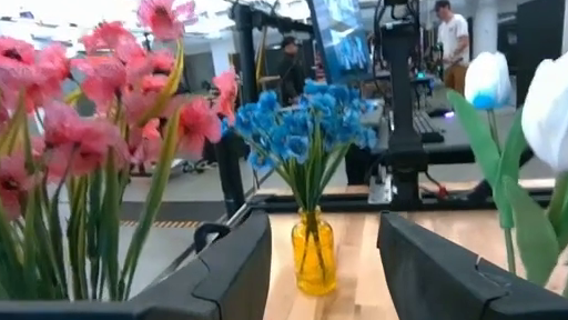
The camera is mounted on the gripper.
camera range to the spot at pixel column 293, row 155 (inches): 17
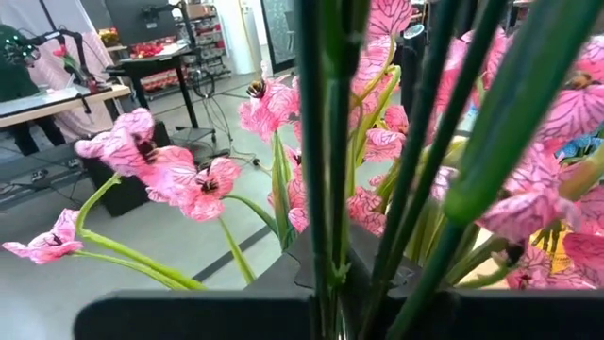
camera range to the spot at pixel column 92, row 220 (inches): 89
